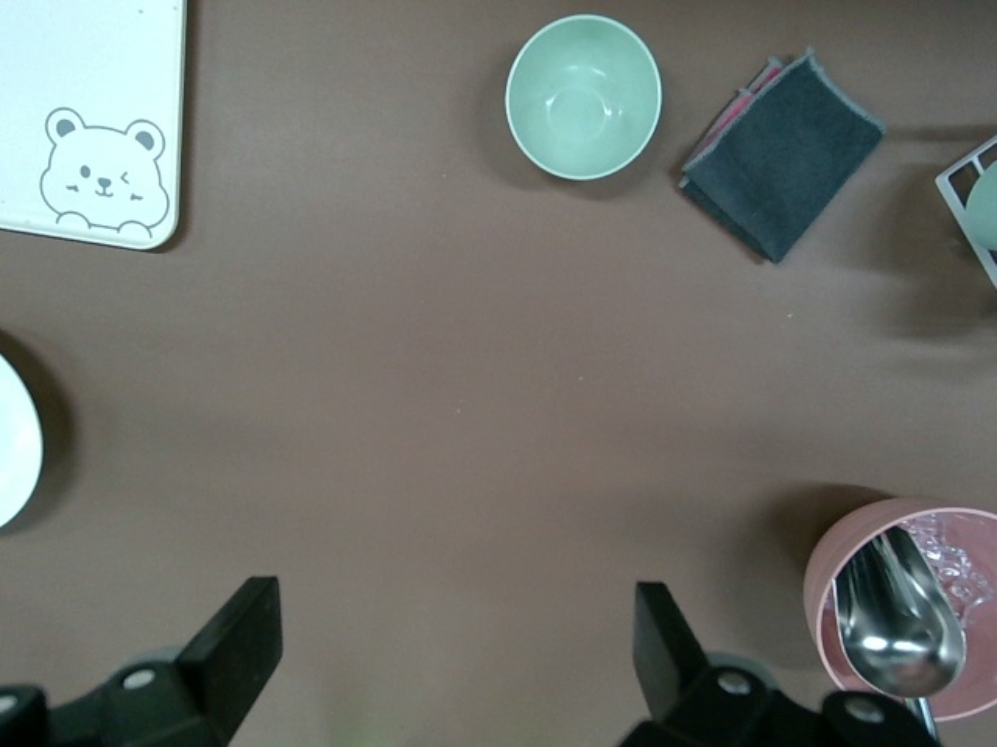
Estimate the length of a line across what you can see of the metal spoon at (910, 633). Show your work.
True span ≈ 9.9 cm
Opposite edges: (853, 668), (951, 610)
Span in pixels = √((951 − 853)² + (668 − 610)²) = 114 px
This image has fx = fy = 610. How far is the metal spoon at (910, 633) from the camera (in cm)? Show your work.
Distance = focal length × true span / span in pixels = 610 × 9.9 / 114 = 53.0 cm
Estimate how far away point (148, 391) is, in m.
0.570
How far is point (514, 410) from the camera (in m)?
0.565
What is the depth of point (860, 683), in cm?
53.0
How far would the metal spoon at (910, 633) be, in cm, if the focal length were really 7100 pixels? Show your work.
Distance = focal length × true span / span in pixels = 7100 × 9.9 / 114 = 616.6 cm
